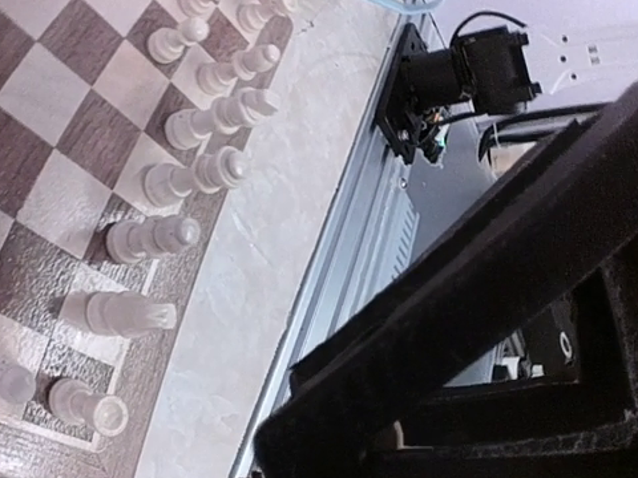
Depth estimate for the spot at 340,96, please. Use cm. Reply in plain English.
Its depth is about 37.8 centimetres.

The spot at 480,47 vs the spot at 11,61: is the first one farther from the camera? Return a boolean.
True

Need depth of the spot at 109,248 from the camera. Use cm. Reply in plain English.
16.4 centimetres, roughly.

